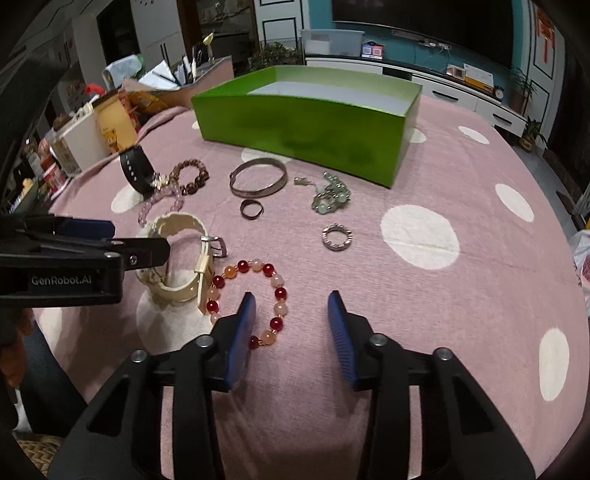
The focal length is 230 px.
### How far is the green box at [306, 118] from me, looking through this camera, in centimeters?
19.1 cm

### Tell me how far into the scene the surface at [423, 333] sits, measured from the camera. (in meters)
0.115 m

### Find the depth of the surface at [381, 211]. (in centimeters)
18.2 cm

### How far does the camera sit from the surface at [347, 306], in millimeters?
134 mm

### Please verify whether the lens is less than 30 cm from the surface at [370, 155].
yes

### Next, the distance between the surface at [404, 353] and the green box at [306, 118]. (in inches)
7.9 in

